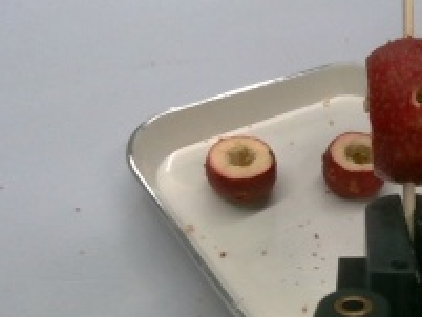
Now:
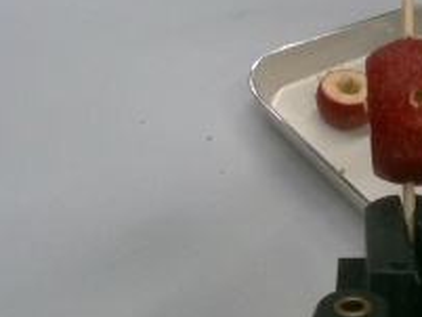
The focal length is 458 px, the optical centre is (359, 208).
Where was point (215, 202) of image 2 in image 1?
[63, 292]
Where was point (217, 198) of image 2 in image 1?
[67, 286]
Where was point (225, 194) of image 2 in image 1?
[79, 281]
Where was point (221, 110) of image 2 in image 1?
[100, 176]
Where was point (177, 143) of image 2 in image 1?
[36, 216]
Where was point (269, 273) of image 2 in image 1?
out of view
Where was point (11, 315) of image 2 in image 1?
out of view
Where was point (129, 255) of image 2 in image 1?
out of view
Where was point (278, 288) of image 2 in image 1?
out of view
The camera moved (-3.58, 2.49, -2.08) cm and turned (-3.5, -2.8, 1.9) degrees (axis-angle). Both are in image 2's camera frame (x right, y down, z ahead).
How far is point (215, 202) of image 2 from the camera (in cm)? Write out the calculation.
In image 1: (63, 292)
Lens distortion: small
With the camera's turn undone = (63, 292) rotated by (3.5, 2.8, -1.9) degrees = (99, 270)
Parallax in x = 99 − 215 = -116 px
Pixels from centre = 99 − 359 = -260 px
Depth = (focal length × move right − pixels from centre × move ahead) ÷ parallax = (458 × (-3.58) − (-260) × (-2.08)) ÷ (-116) = (-1639.64 − 540.8) ÷ (-116) = -2180.44 ÷ (-116) = 18.8 cm
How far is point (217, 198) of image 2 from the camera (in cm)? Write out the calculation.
In image 1: (67, 286)
Lens distortion: small
With the camera's turn undone = (67, 286) rotated by (3.5, 2.8, -1.9) degrees = (102, 265)
Parallax in x = 102 − 217 = -115 px
Pixels from centre = 102 − 359 = -257 px
Depth = (focal length × move right − pixels from centre × move ahead) ÷ parallax = (458 × (-3.58) − (-257) × (-2.08)) ÷ (-115) = (-1639.64 − 534.56) ÷ (-115) = -2174.2 ÷ (-115) = 18.9 cm
